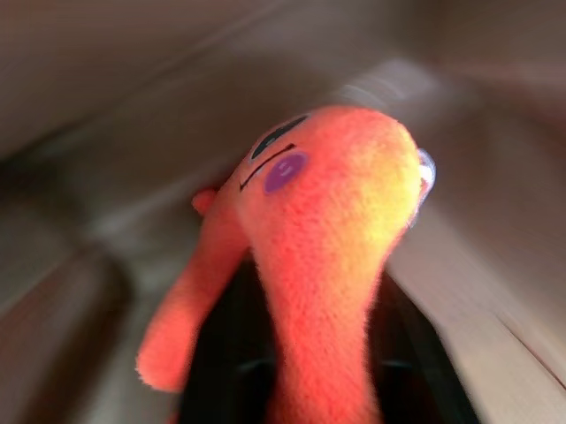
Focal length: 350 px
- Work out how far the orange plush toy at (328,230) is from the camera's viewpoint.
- 64 millimeters.
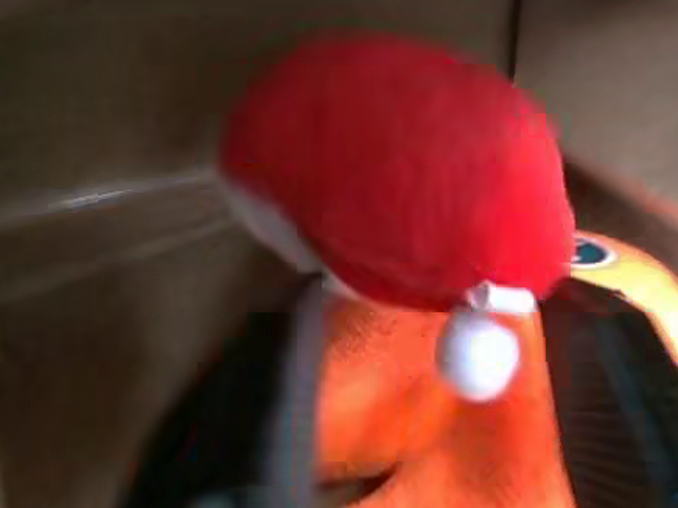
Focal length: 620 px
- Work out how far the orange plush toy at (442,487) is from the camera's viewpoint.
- 109 millimeters.
